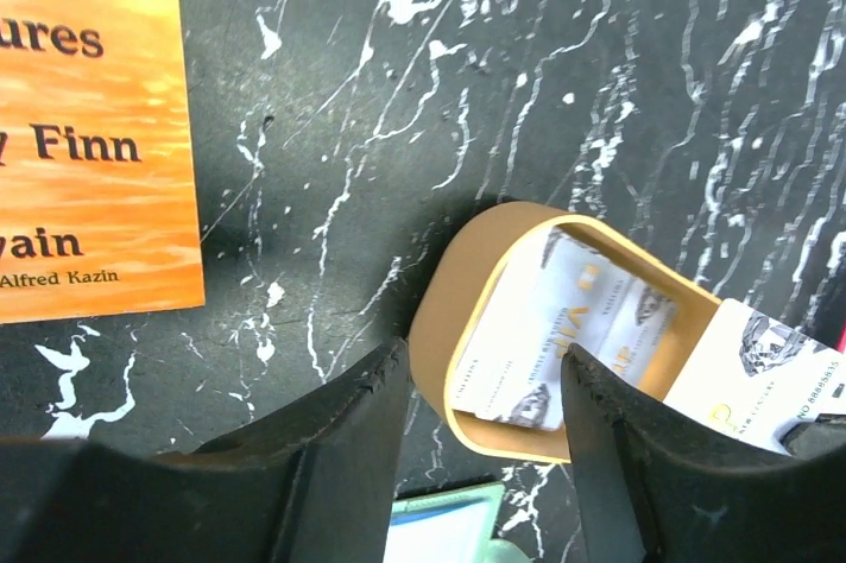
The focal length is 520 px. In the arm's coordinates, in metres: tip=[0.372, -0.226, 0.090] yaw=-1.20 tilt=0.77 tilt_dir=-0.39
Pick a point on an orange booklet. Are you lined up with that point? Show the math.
Orange booklet: at (95, 210)
Where the gripper would land if lowered vertically: (384, 283)
Error right in the picture ≈ -0.085 m
Error up in the picture ≈ 0.042 m
Picture right, in the arm's axes = (cos(yaw), sin(yaw)) = (cos(-1.20), sin(-1.20)) = (0.362, -0.932)
Picture up, in the arm's axes = (-sin(yaw), cos(yaw)) = (0.932, 0.362)
Move = error right × picture right + error up × picture up = -0.085 × (0.362, -0.932) + 0.042 × (0.932, 0.362) = (0.008, 0.094) m
Goal = tip + move = (0.372, -0.226) + (0.008, 0.094) = (0.380, -0.132) m
Distance to move = √(0.008² + 0.094²) = 0.094 m
Lined up (within 0.02 m)? 0.094 ≥ 0.02, so no
